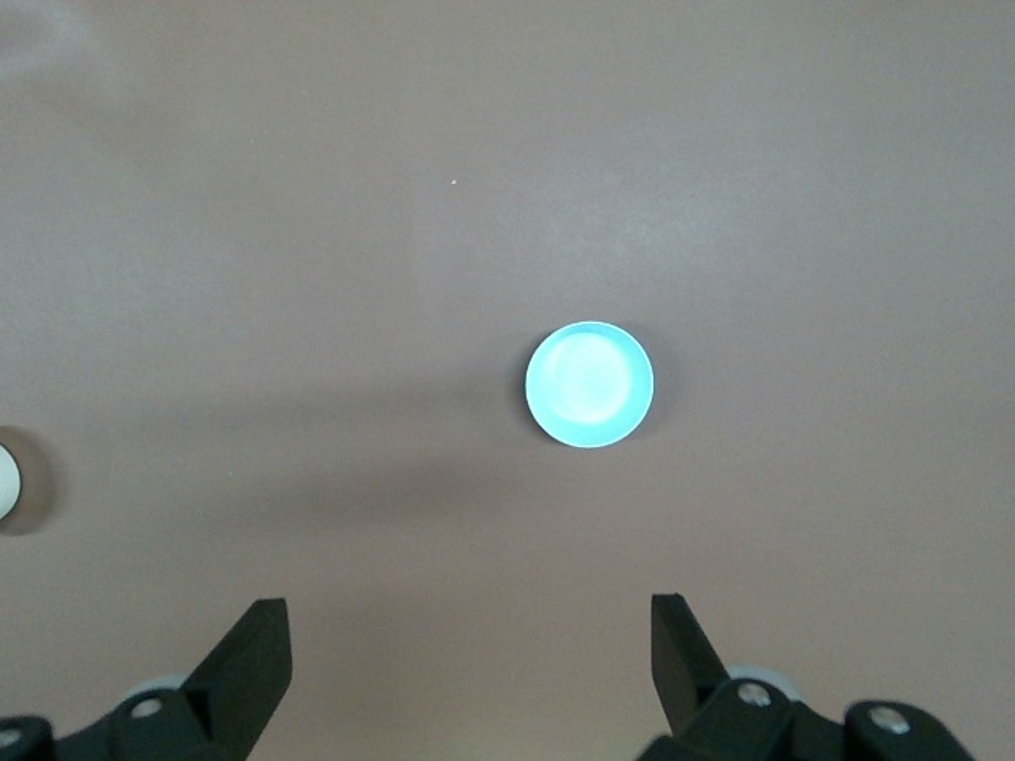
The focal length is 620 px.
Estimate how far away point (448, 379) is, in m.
0.62
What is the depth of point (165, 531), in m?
0.65
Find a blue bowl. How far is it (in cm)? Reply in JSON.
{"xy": [587, 386], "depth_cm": 60.7}
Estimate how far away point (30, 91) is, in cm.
59.0
